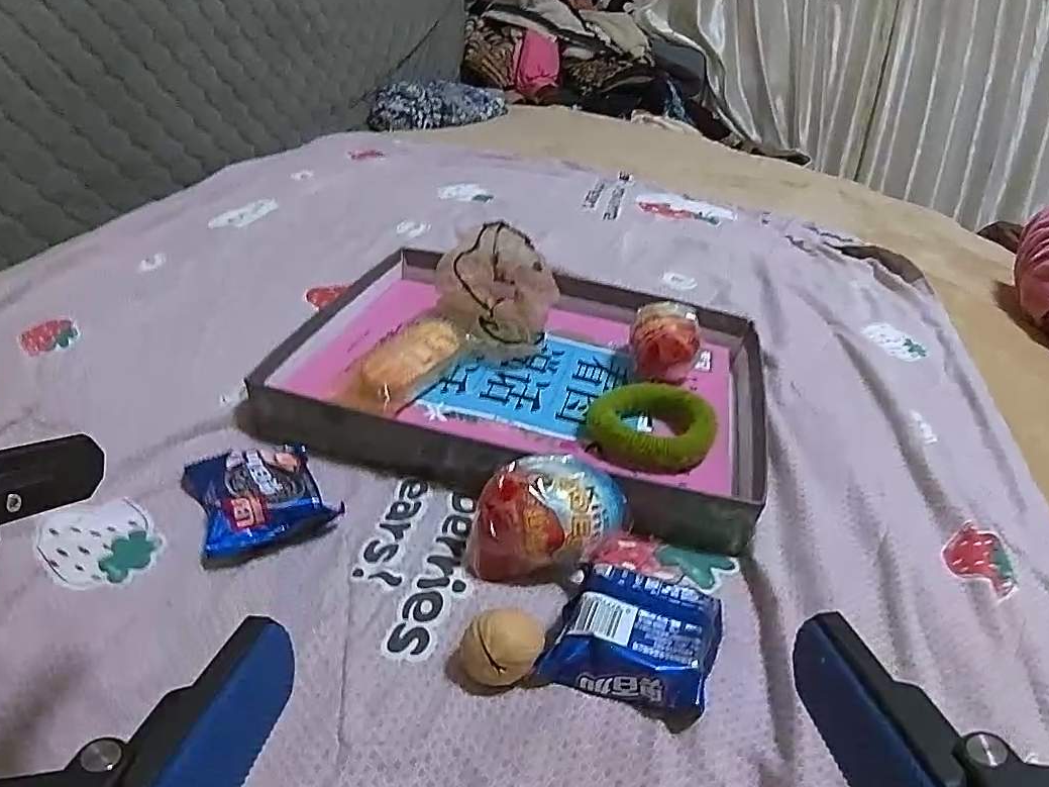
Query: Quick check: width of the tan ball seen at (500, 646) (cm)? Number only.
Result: 2.8
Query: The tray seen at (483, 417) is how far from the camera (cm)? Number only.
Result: 38.1
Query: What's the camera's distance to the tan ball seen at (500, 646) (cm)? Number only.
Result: 21.9
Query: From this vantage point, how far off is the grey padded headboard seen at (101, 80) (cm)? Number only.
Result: 55.3
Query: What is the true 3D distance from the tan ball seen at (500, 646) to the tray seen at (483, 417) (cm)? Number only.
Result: 18.7
